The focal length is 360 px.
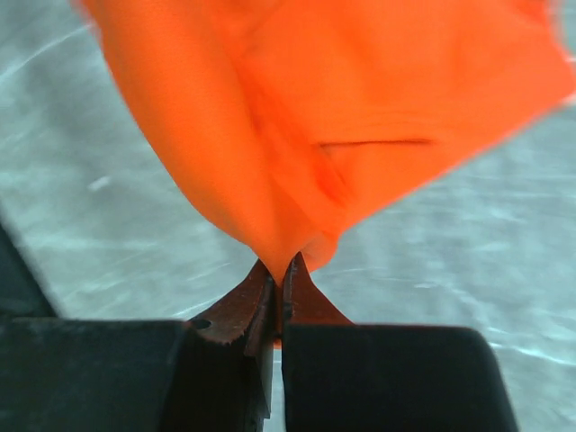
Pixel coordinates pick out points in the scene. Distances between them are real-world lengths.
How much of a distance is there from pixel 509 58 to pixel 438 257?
0.153 m

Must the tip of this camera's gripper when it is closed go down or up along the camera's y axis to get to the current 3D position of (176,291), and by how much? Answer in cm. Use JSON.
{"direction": "down", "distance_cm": 4.2}

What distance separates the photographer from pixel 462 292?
0.298 m

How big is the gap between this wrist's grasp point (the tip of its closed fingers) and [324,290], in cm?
14.6

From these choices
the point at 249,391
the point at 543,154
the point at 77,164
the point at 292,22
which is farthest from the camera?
the point at 543,154

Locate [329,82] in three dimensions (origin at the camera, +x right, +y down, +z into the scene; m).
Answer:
(0.023, -0.087, 0.233)

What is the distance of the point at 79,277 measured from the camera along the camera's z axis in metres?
0.266

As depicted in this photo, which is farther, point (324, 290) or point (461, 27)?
point (324, 290)

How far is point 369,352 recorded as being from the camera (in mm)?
32

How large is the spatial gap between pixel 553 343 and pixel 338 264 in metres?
0.221

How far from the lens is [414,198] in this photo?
0.895ft

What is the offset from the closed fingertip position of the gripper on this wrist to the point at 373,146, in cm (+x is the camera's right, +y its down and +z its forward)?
(6.0, -6.6, 9.6)

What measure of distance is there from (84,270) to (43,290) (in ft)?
0.116

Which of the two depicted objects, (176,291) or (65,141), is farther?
(176,291)

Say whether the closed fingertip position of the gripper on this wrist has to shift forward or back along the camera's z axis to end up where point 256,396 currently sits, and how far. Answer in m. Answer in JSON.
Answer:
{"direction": "back", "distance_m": 0.086}

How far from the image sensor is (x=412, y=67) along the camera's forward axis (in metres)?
0.231

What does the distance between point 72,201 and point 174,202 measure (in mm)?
71

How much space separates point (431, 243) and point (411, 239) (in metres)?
0.017

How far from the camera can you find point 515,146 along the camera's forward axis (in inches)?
10.59

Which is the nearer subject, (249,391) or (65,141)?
(249,391)

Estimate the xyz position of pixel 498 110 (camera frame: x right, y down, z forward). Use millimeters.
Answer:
(143, -73, 247)

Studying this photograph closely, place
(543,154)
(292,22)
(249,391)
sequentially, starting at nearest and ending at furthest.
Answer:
1. (249,391)
2. (292,22)
3. (543,154)

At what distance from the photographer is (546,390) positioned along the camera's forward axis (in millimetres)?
334

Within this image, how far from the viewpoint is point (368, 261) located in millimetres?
283

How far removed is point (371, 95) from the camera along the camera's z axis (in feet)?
0.778

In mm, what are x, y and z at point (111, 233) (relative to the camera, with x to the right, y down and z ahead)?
(-135, 14, 259)

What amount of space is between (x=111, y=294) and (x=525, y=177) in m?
0.336
